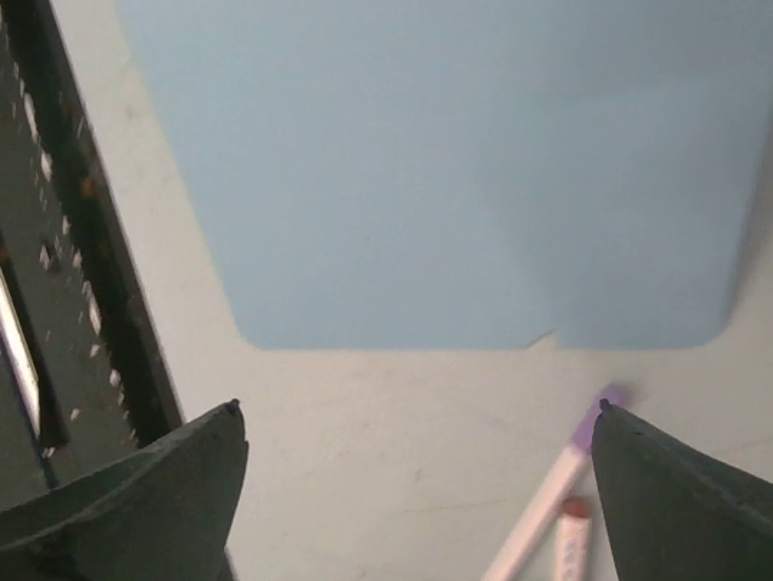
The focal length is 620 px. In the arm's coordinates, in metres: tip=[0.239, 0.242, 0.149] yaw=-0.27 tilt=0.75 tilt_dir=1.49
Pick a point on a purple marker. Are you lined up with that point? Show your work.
Purple marker: pixel (539, 514)
Spot straight below the gripper: (474, 335)
Gap right in the picture ~ 0.032 m
Gap up in the picture ~ -0.083 m
Picture right, in the arm's axes = (cos(yaw), sin(yaw)) = (cos(-0.27), sin(-0.27)) = (0.964, -0.267)
Picture up, in the arm's axes = (-sin(yaw), cos(yaw)) = (0.267, 0.964)
Move = gap right * picture right + gap up * picture up = 0.032 * (0.964, -0.267) + (-0.083) * (0.267, 0.964) = (0.009, -0.089) m
Target = tip + move = (0.239, 0.242) + (0.009, -0.089) = (0.248, 0.153) m
Distance to move = sqrt(0.009**2 + (-0.089)**2) = 0.089 m
Lined up (within 0.02 m)? 0.089 >= 0.02, so no
